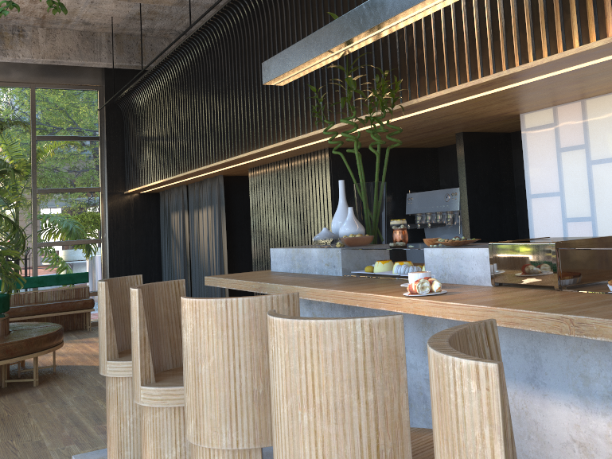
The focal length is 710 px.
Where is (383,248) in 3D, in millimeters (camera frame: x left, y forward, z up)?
(-381, 3505, -95)

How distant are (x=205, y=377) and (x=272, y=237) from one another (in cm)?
526

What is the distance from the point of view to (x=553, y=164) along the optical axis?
15.0ft

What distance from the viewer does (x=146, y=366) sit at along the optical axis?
10.5ft

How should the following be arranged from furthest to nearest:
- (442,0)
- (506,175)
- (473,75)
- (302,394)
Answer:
(506,175), (473,75), (442,0), (302,394)

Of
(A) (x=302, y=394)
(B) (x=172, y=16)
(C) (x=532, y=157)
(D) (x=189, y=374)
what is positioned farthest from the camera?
(B) (x=172, y=16)

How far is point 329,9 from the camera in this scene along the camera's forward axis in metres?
5.16

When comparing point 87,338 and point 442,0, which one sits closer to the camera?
point 442,0

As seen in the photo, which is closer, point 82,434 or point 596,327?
point 596,327

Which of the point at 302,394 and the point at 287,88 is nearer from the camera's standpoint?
the point at 302,394

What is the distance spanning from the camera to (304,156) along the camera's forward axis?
691 cm

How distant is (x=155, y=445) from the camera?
3176mm

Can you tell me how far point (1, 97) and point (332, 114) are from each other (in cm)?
773

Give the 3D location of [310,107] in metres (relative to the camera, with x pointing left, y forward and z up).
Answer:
(-0.03, 5.53, 0.95)

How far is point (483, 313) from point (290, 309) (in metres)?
0.64

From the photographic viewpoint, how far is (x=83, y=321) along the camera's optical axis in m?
11.5

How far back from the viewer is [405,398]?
1664 mm

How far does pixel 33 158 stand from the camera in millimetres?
11380

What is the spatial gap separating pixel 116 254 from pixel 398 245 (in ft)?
28.7

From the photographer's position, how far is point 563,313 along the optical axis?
192cm

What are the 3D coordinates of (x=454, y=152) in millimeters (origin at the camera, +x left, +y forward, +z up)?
(-1426, 6677, 736)

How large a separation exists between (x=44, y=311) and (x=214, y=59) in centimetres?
513

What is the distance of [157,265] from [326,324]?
10.6 metres
